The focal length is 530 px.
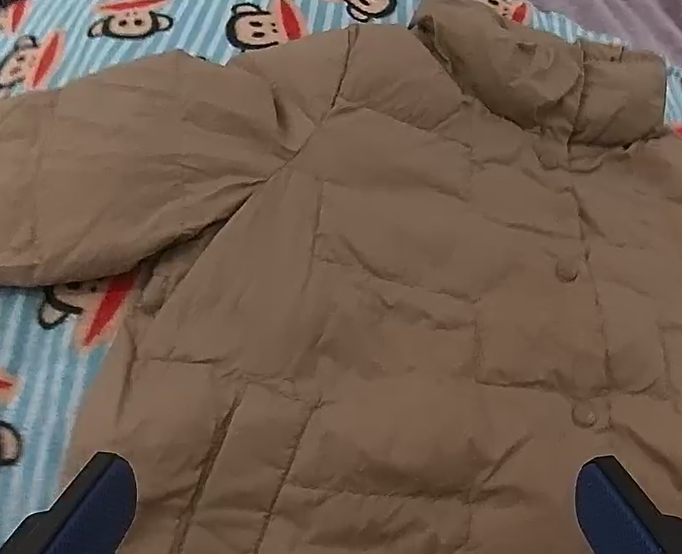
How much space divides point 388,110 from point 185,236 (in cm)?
16.7

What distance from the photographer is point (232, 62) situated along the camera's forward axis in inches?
14.28

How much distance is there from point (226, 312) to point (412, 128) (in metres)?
0.186

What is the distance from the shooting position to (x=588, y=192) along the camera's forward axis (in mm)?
377

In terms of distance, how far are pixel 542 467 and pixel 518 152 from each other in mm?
236

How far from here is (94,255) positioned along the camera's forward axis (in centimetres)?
28.3

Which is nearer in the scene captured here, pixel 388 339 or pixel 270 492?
pixel 270 492

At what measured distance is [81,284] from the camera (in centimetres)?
30.1

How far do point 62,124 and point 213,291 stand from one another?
0.571 feet

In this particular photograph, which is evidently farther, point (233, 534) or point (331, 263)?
point (331, 263)

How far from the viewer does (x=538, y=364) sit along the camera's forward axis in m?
0.286

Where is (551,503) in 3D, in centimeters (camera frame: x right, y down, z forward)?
(10.9, 11.7, 23.8)

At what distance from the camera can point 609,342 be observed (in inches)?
11.91

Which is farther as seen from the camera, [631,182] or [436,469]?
[631,182]

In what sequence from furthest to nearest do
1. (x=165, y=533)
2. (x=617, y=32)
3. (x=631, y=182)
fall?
1. (x=617, y=32)
2. (x=631, y=182)
3. (x=165, y=533)

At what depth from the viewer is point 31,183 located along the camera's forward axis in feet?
0.979

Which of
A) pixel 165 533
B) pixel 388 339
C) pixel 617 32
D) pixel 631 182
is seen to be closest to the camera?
pixel 165 533

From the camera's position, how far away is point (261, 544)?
0.749 ft

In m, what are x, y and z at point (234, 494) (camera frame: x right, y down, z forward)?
(-0.052, 0.105, 0.236)

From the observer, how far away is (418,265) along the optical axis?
1.019 ft

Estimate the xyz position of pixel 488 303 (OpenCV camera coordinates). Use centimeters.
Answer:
(8.8, 1.6, 30.5)

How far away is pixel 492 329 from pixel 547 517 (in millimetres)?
112

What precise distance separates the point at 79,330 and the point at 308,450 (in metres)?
0.157
